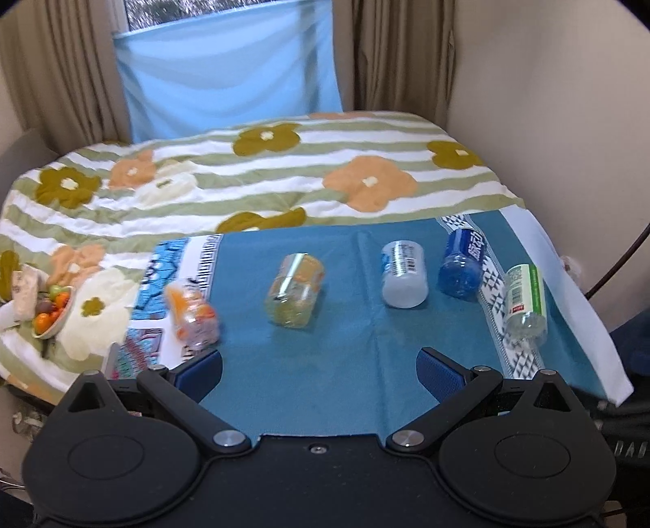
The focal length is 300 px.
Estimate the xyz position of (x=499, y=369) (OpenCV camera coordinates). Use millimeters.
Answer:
(234, 114, 333)

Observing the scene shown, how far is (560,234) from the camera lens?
77.1cm

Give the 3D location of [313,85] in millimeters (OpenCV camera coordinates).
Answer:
(-32, -1029, 1352)

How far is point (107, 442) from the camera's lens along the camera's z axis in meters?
0.05

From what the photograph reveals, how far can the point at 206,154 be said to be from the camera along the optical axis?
1.02 m

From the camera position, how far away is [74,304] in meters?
0.63

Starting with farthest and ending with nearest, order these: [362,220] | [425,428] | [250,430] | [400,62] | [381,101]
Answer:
[381,101] → [400,62] → [362,220] → [250,430] → [425,428]

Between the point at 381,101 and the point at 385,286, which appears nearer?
the point at 385,286

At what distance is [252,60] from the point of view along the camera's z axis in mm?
1184

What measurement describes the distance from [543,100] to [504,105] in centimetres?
21.7

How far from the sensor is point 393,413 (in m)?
0.31

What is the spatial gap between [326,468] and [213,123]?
170.2 centimetres

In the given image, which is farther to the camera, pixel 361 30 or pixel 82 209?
pixel 361 30

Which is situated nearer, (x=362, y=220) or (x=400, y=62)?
(x=362, y=220)

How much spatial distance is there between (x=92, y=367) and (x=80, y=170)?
0.96 m

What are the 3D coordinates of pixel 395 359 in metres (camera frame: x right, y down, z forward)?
(0.094, 0.096, 0.356)

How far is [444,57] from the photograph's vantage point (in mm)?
1047

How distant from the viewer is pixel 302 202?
2.788ft

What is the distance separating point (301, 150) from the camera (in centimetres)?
100.4

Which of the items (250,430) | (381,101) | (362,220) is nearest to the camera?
(250,430)

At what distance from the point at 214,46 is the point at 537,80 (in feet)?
4.61

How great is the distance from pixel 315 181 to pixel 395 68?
34.49 inches

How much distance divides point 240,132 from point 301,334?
105.9 centimetres
